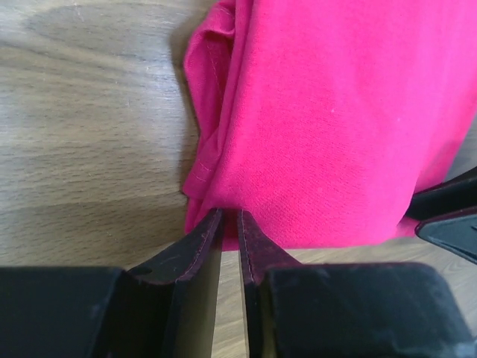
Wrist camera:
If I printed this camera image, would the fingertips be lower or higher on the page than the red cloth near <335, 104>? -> Lower.
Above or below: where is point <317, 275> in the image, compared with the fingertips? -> Below.
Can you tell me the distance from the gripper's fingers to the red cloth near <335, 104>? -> 7.8cm.
